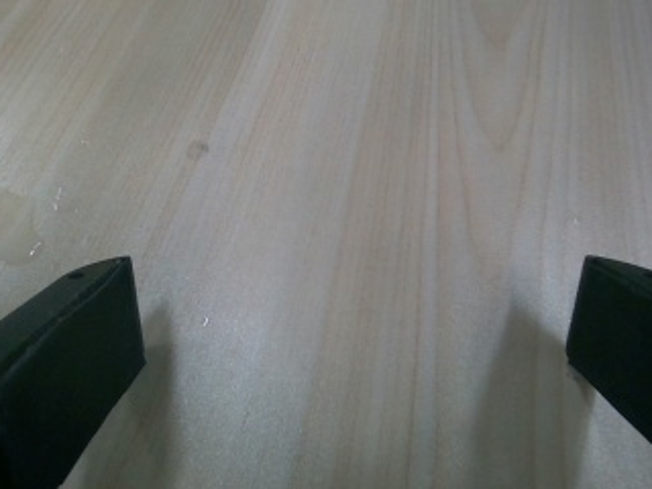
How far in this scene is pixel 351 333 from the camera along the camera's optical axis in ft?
0.324

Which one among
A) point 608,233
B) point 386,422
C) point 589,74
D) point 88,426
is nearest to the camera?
point 88,426

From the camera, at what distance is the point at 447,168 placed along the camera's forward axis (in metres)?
0.120

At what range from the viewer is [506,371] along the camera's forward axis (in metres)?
0.096

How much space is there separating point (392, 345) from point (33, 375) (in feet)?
0.221

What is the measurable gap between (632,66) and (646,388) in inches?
4.57

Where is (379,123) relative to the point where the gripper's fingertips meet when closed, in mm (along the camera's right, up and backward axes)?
(10, 42, -12)

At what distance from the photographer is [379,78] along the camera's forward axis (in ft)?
0.440

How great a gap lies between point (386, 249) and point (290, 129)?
0.146 ft

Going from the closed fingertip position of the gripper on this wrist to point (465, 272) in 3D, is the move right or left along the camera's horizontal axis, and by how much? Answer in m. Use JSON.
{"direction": "right", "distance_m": 0.028}

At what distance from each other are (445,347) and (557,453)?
2.9 centimetres

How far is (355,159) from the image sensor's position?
120mm

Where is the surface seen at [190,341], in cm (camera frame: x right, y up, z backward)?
(-3.0, -2.1, -9.6)

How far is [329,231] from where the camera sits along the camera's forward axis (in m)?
0.110

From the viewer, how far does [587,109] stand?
0.131 m

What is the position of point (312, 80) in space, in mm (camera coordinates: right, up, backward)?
(-4, 49, -133)

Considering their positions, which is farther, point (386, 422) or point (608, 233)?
point (608, 233)

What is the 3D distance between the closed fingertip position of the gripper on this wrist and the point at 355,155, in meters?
0.032

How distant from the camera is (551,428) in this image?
0.091 metres

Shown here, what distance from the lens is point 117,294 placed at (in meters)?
0.076

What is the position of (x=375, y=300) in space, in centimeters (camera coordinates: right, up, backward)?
(1.1, -1.3, -10.2)

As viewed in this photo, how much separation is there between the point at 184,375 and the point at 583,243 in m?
0.099

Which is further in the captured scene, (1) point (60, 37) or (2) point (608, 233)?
(1) point (60, 37)

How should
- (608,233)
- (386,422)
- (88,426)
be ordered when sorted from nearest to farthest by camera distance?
1. (88,426)
2. (386,422)
3. (608,233)

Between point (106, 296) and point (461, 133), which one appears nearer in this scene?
point (106, 296)

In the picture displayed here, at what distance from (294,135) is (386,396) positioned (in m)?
0.072

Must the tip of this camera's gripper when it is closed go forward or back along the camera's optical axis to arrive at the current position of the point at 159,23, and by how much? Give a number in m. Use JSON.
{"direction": "forward", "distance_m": 0.029}
